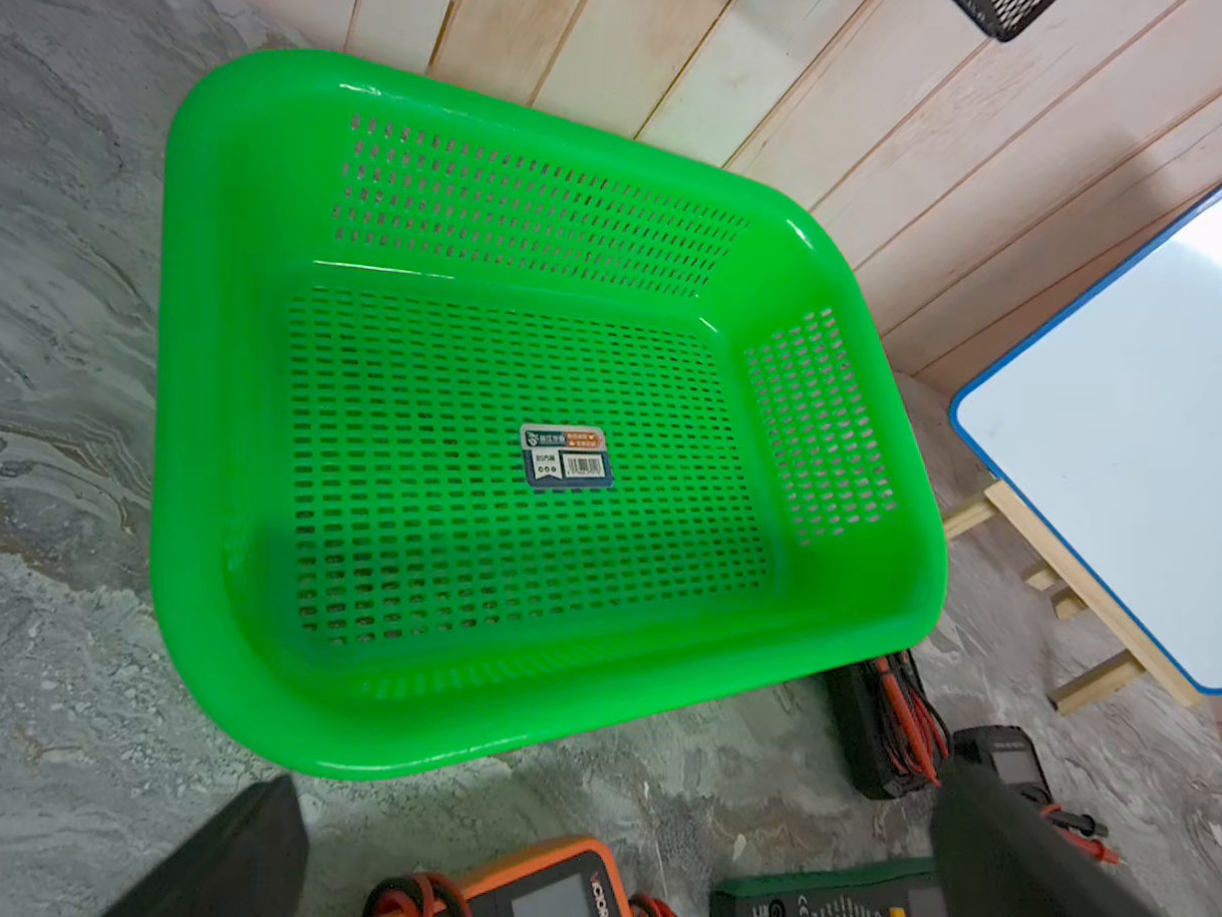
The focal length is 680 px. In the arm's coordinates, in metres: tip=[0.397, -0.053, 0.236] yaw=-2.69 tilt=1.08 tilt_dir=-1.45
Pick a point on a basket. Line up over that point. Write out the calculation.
Basket: at (527, 730)
Going straight down, the gripper lands at: (326, 819)
Error right in the picture ≈ 0.041 m
Error up in the picture ≈ 0.022 m
Picture right, in the arm's axes = (cos(yaw), sin(yaw)) = (cos(-2.69), sin(-2.69)) = (-0.900, -0.436)
Picture up, in the arm's axes = (-sin(yaw), cos(yaw)) = (0.436, -0.900)
Move = error right · picture right + error up · picture up = 0.041 · (-0.900, -0.436) + 0.022 · (0.436, -0.900) = (-0.027, -0.038) m
Target = tip + move = (0.397, -0.053) + (-0.027, -0.038) = (0.370, -0.091) m
Distance to move = √((-0.027)² + (-0.038)²) = 0.047 m
Already lined up (within 0.02 m)? 0.047 ≥ 0.02, so no
